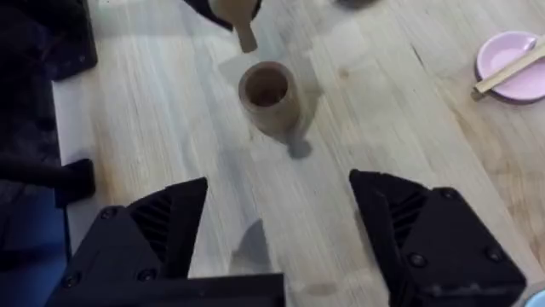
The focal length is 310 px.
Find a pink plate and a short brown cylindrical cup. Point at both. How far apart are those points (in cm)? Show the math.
Pink plate: at (506, 47), depth ≈ 33.6 cm
Short brown cylindrical cup: at (267, 92), depth ≈ 35.6 cm
Offset in the image plane ≈ 26.2 cm
Depth offset = 35.6 - 33.6 = 2.0 cm
Straight-line distance = sqrt(offset in the image plane^2 + depth offset^2) = sqrt(26.2^2 + 2.0^2) = 26.3 cm
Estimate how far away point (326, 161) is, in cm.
33.7
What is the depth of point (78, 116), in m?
0.405
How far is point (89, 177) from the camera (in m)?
0.371
